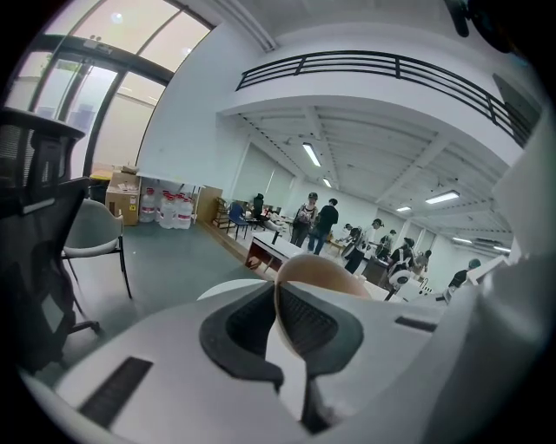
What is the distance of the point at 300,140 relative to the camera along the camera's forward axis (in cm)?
308.8

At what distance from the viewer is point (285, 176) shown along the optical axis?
5.752 metres

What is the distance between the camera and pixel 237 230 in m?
3.111

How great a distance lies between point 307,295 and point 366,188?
5.727 metres

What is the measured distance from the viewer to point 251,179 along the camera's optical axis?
4.118 meters

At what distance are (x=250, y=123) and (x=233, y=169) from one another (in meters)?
1.348

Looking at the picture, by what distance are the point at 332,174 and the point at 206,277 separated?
4.988m

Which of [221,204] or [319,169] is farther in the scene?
[319,169]

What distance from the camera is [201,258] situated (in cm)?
150.4

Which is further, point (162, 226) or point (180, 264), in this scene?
point (162, 226)

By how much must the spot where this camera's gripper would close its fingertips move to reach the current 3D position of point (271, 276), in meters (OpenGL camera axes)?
(-0.079, -0.811, -1.765)

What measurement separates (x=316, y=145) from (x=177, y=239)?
139.76 inches

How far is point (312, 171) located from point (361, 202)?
2.522m

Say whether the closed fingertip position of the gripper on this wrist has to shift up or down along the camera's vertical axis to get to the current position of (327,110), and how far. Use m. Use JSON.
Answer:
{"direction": "up", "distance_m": 1.779}

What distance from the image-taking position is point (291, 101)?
143.8 cm

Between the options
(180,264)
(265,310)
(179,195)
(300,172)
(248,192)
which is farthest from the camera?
(300,172)

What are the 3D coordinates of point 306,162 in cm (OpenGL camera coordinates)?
(114.3, 215.9, -468.0)

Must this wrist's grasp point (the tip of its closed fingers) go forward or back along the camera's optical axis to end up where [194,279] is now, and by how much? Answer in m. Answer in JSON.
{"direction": "forward", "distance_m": 1.021}

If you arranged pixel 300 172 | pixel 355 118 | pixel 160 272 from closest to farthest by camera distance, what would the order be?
pixel 160 272 → pixel 355 118 → pixel 300 172

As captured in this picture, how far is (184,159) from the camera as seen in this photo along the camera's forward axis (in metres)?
2.159

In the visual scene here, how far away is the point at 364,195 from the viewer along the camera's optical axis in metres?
4.856

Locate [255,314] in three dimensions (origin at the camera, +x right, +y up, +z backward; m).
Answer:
(-0.012, -0.058, -0.068)

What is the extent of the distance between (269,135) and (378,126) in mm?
2853

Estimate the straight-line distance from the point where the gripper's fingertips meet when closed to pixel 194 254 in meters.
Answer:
1.808

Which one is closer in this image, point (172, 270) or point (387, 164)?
point (172, 270)

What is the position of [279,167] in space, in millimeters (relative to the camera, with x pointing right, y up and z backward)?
(127, 2094, -5104)

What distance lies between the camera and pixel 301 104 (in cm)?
143.6
